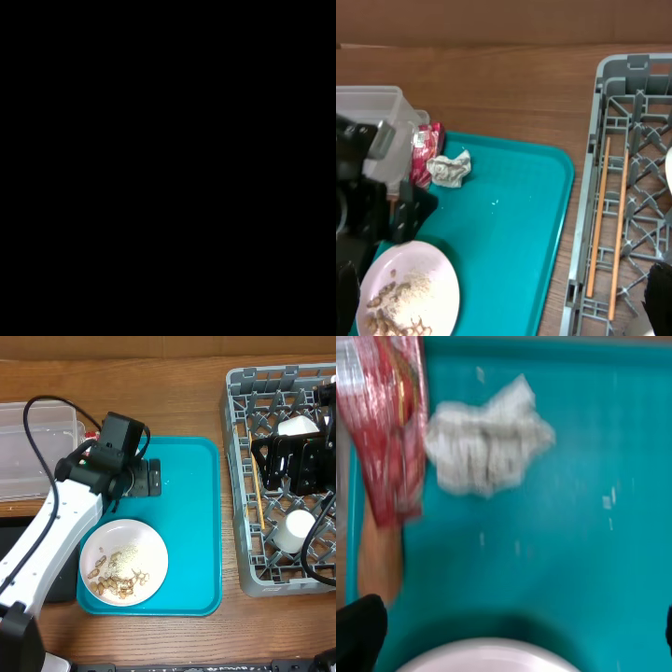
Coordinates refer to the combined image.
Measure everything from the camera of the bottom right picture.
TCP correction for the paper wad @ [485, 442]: Left 1 in, up 1 in
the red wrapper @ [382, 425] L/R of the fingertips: Left
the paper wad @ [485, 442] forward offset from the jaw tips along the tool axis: 4 in
